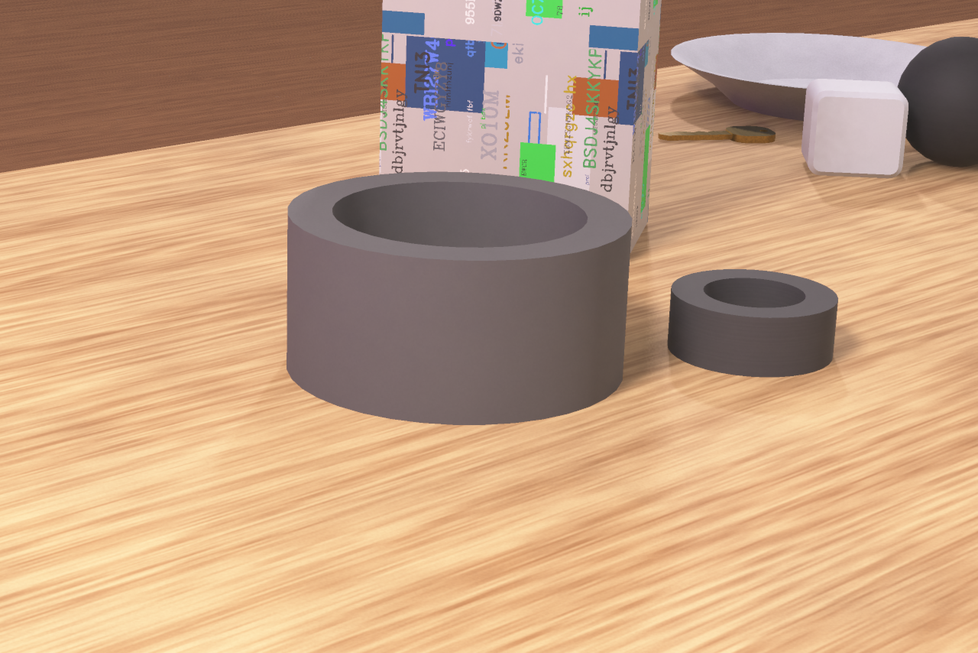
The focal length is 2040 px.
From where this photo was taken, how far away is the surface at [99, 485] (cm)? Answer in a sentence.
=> It's roughly 52.3 centimeters from the lens.
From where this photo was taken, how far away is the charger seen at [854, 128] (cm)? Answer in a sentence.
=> It's roughly 86.9 centimeters from the lens.
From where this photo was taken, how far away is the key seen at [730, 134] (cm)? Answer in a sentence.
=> It's roughly 93.6 centimeters from the lens.
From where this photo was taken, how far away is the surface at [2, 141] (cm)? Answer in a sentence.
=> It's roughly 349.9 centimeters from the lens.
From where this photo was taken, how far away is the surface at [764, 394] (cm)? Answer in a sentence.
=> It's roughly 60.8 centimeters from the lens.
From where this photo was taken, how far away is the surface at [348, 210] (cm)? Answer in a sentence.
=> It's roughly 62.4 centimeters from the lens.
